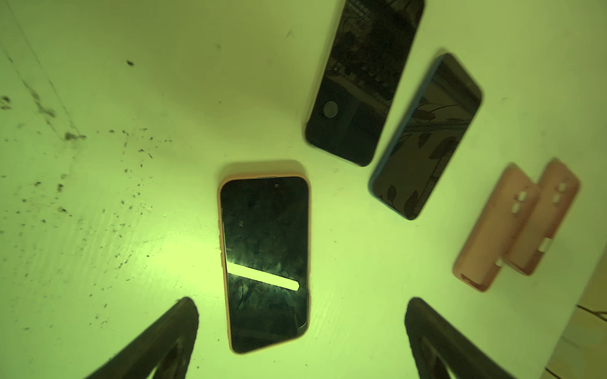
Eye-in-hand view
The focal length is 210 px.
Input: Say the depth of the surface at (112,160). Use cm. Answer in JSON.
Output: {"result_cm": 14.1}
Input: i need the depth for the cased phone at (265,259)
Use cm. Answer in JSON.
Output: {"result_cm": 18.0}
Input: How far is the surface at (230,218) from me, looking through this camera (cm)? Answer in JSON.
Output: {"result_cm": 16.4}
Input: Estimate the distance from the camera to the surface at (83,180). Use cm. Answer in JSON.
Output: {"result_cm": 13.8}
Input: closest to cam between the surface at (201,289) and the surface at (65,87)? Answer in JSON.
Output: {"result": "surface at (65,87)"}
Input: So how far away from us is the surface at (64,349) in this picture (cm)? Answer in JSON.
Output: {"result_cm": 15.2}
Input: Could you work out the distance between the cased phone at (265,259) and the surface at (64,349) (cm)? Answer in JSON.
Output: {"result_cm": 15.2}
